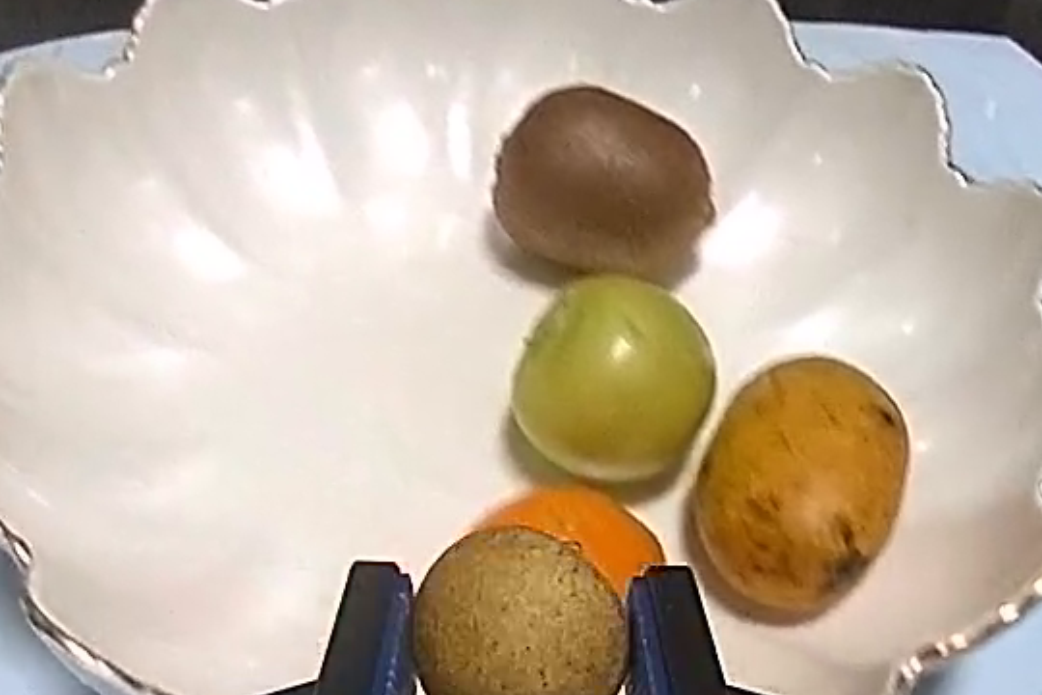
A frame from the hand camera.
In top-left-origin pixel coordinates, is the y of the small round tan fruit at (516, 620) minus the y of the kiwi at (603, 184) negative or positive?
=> positive
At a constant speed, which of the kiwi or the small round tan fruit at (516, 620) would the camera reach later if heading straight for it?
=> the kiwi
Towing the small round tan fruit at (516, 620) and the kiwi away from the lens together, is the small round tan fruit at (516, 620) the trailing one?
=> yes
